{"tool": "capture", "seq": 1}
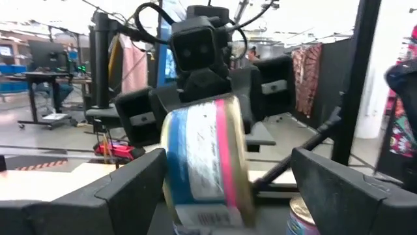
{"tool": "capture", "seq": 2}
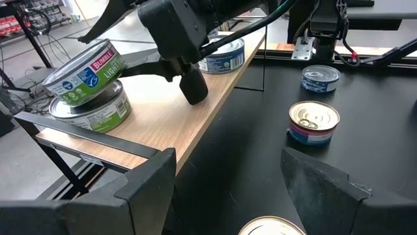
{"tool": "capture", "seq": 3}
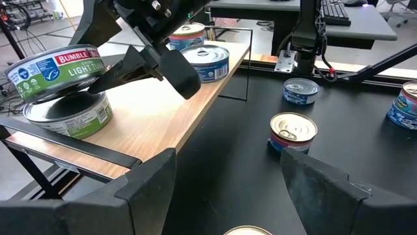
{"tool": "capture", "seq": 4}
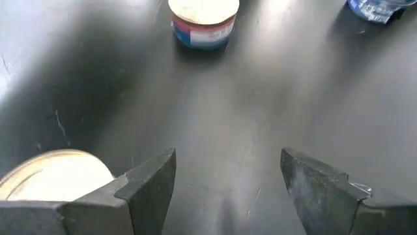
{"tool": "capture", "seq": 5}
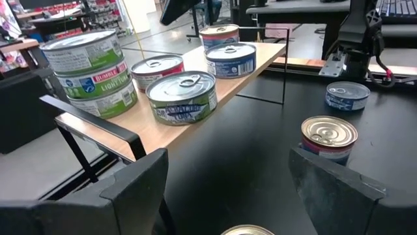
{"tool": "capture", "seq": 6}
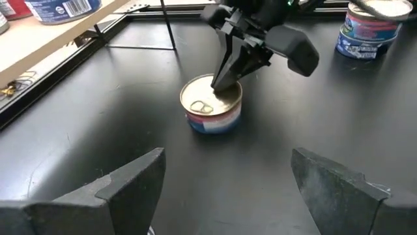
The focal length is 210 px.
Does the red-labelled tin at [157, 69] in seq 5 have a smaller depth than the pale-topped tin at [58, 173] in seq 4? No
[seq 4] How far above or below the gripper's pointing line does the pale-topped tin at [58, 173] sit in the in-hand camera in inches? 1.3 down
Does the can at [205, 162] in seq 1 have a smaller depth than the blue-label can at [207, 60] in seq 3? Yes
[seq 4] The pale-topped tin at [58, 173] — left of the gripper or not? Yes
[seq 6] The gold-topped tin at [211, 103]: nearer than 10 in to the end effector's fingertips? Yes
